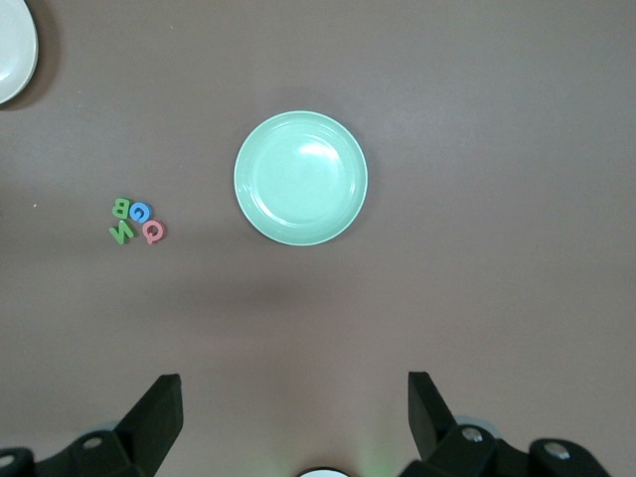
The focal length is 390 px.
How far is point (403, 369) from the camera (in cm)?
64.9
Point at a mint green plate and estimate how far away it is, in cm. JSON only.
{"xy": [301, 166], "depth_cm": 58.9}
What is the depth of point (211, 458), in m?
0.690
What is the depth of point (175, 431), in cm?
14.4
